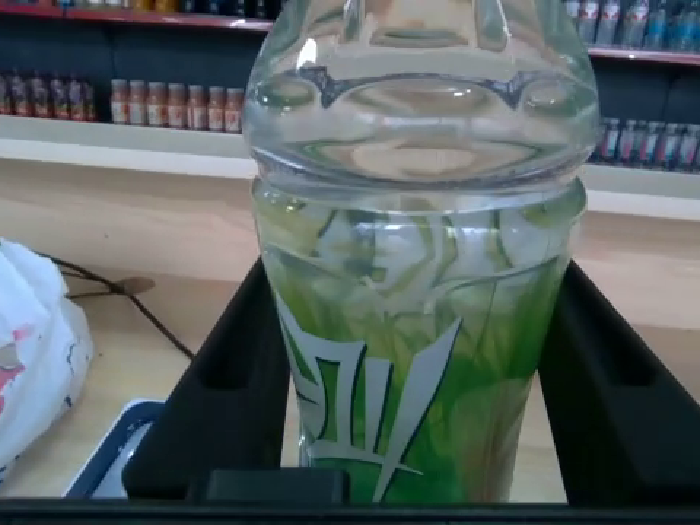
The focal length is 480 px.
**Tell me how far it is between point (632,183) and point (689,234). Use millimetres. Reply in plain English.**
The straight-line distance between point (632,183) and point (689,234) is 103 mm.

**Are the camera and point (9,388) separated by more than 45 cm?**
no

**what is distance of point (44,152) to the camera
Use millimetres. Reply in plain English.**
From the viewpoint of this photo, point (44,152) is 478 mm away.

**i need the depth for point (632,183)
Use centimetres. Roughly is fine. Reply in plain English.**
The distance between the lens and point (632,183) is 45 cm.

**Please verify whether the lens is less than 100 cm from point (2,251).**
yes

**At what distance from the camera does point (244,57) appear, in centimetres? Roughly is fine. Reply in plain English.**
The distance between the lens and point (244,57) is 201 cm.

